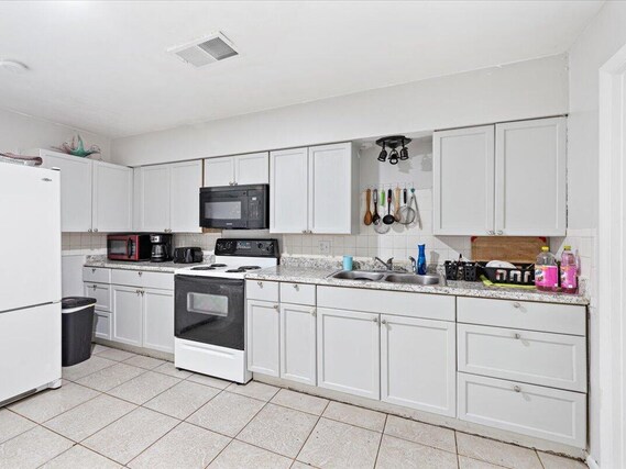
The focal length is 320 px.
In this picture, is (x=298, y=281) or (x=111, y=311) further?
(x=111, y=311)

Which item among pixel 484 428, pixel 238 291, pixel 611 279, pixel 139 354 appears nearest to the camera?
pixel 611 279

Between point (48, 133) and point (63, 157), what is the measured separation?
1.47 ft

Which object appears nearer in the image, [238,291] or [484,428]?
[484,428]

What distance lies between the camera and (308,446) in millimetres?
1864

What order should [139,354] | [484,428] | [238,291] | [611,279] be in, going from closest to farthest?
[611,279] < [484,428] < [238,291] < [139,354]

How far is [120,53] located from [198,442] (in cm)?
248

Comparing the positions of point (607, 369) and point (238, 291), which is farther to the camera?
point (238, 291)

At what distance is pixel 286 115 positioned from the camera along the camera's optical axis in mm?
2865

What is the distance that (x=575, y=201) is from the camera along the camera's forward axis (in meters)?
1.95

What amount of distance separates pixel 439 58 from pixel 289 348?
7.58 ft

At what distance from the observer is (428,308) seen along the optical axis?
6.79 ft

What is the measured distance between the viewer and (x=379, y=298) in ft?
7.16

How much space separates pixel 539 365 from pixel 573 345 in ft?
0.67

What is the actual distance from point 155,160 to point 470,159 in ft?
10.5

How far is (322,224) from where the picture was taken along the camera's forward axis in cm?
277

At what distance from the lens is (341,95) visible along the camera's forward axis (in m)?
2.66

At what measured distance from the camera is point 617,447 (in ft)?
5.20

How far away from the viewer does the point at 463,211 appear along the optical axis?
2.32m

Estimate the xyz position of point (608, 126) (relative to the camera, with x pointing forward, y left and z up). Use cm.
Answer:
(163, -145, 53)

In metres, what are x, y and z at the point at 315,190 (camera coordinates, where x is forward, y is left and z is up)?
(2.79, -0.01, 0.39)

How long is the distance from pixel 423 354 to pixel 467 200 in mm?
1112

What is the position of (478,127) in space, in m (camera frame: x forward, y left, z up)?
(2.29, -1.15, 0.75)
